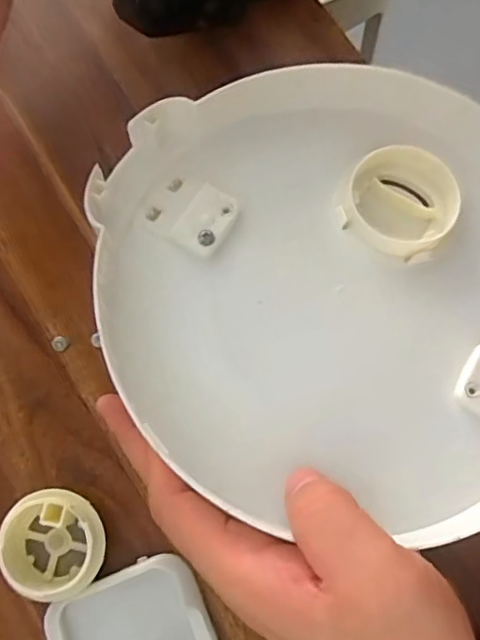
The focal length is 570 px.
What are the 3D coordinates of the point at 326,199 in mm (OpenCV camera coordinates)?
(40, -55, 274)

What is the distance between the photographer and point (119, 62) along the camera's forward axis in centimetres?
32.8

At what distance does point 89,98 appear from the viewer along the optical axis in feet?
1.05

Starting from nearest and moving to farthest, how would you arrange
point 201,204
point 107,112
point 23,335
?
point 201,204, point 23,335, point 107,112

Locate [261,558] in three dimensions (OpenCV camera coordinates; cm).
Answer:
(0.8, 8.4, 19.3)

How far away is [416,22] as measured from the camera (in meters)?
0.77

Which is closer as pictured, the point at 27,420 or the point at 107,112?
the point at 27,420

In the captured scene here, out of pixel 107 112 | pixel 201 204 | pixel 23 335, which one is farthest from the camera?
pixel 107 112

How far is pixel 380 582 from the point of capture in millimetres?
172

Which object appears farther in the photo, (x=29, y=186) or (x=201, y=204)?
(x=29, y=186)

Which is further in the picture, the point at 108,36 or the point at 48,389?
the point at 108,36

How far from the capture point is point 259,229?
0.858 ft

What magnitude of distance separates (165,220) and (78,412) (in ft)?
0.34

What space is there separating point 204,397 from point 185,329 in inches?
1.18

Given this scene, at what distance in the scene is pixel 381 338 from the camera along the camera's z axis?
251mm

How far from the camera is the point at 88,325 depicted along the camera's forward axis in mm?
286

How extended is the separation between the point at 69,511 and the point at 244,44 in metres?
0.26

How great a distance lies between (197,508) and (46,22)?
0.28 metres

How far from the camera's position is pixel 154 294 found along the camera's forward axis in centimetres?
23.7

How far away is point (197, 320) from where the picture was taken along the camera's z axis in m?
0.24

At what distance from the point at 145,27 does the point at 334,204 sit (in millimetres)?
125

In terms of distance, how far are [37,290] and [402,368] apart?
0.18 m

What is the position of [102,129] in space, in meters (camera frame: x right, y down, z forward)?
(-0.075, -0.102, 0.316)
